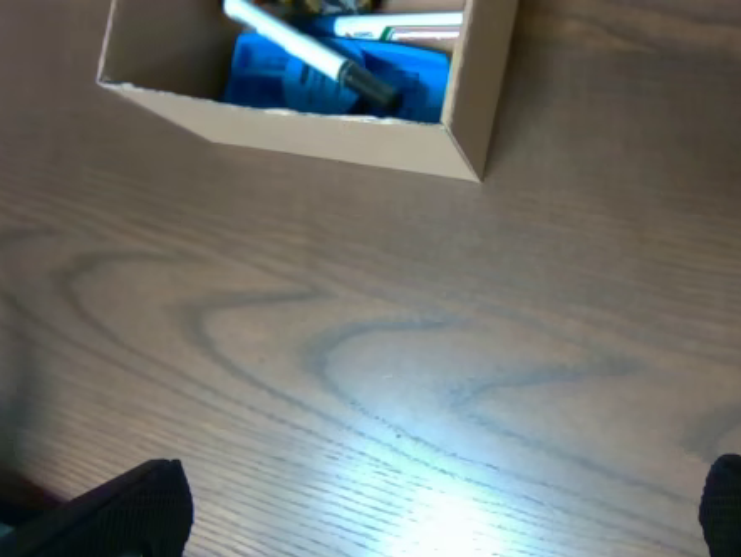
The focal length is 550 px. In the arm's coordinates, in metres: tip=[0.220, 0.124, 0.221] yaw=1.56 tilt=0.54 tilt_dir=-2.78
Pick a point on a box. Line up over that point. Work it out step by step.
Box: pixel (168, 42)
Spot straight below the gripper: (526, 386)
Error right in the picture ≈ -0.202 m
Error up in the picture ≈ 0.199 m
Picture right, in the arm's axes = (cos(yaw), sin(yaw)) = (cos(1.56), sin(1.56)) = (0.011, 1.000)
Picture up, in the arm's axes = (-sin(yaw), cos(yaw)) = (-1.000, 0.011)
Move = error right * picture right + error up * picture up = -0.202 * (0.011, 1.000) + 0.199 * (-1.000, 0.011) = (-0.201, -0.200) m
New position = tip + move = (0.220, 0.124) + (-0.201, -0.200) = (0.019, -0.076) m
Distance to move = sqrt((-0.201)^2 + (-0.200)^2) = 0.284 m
Lined up before moving (within 0.02 m)? 0.284 >= 0.02, so no
